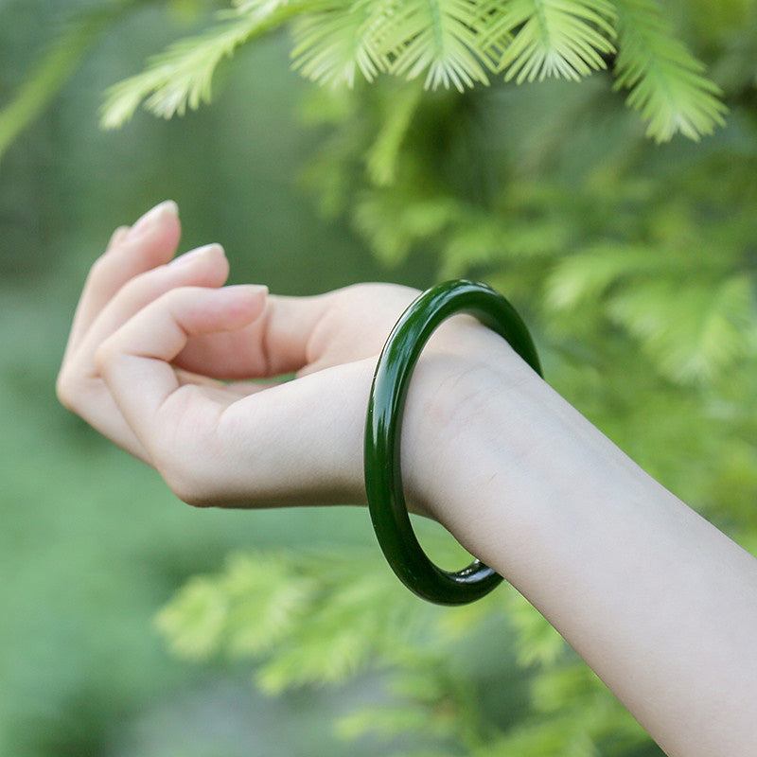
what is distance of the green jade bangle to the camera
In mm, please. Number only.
270

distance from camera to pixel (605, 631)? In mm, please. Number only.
250

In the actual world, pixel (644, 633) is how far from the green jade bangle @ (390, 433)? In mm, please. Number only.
70

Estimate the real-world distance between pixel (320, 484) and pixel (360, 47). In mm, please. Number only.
106

